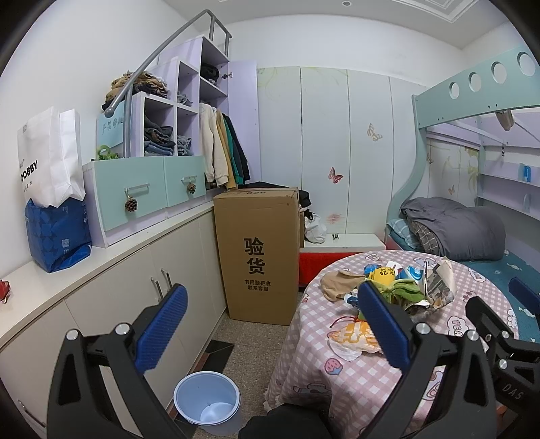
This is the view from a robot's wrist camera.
The difference in camera distance, the point at (386, 198) minus the point at (179, 149), is 0.587 m.
The difference in camera distance, the point at (203, 97) minus the point at (131, 319), is 0.840 m.
The distance between the lens and the point at (256, 270) is 1.138 m.
The image puts the point at (215, 316) at a depth of 1.124 m.
